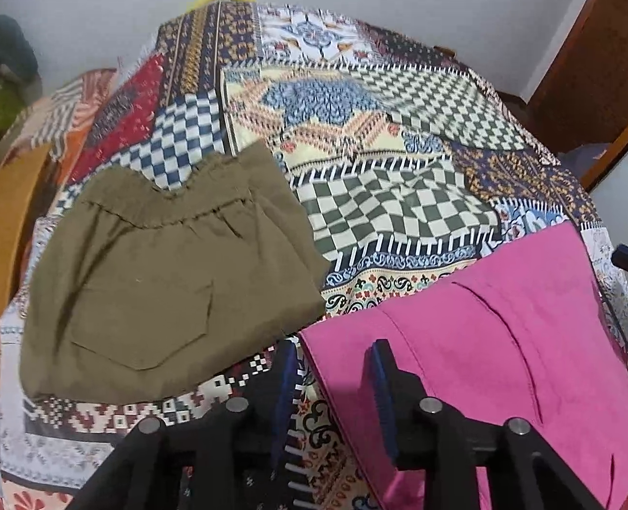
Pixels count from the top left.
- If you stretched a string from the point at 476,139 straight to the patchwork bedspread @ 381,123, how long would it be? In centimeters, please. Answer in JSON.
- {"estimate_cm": 17.9}
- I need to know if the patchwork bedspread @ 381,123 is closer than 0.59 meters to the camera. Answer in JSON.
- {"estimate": true}
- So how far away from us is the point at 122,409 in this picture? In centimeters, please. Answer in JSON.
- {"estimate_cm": 15.5}
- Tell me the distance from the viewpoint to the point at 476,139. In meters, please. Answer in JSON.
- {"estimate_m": 0.354}
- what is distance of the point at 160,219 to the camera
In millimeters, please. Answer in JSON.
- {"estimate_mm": 224}
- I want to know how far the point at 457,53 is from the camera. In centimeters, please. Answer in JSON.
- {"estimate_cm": 133.5}
